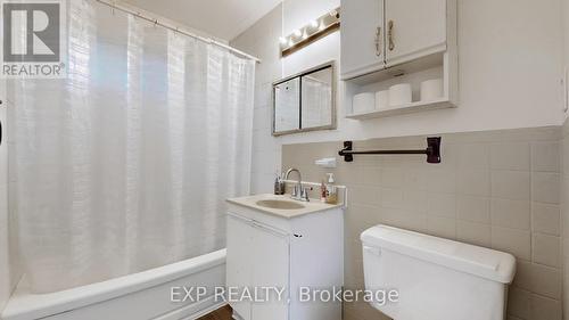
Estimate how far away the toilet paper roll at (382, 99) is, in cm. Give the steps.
Edge pixels: (381, 90), (381, 109)
Physical size ~ 9.8 cm
Apparent size = 109 - 90 = 19 px
Focal length ~ 230 px
Distance from the camera = focal length * physical size / apparent size = 230 * 9.8 / 19 = 118.6 cm
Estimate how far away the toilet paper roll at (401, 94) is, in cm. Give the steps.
Edge pixels: (388, 94), (412, 94)
Physical size ~ 11.2 cm
Apparent size = 412 - 388 = 24 px
Distance from the camera = focal length * physical size / apparent size = 230 * 11.2 / 24 = 107.3 cm
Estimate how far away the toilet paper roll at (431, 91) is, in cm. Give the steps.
Edge pixels: (420, 90), (443, 90)
Physical size ~ 10.5 cm
Apparent size = 443 - 420 = 23 px
Distance from the camera = focal length * physical size / apparent size = 230 * 10.5 / 23 = 105.0 cm
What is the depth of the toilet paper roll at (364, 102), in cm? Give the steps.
Edge pixels: (352, 102), (374, 102)
Physical size ~ 12.3 cm
Apparent size = 374 - 352 = 22 px
Distance from the camera = focal length * physical size / apparent size = 230 * 12.3 / 22 = 128.6 cm
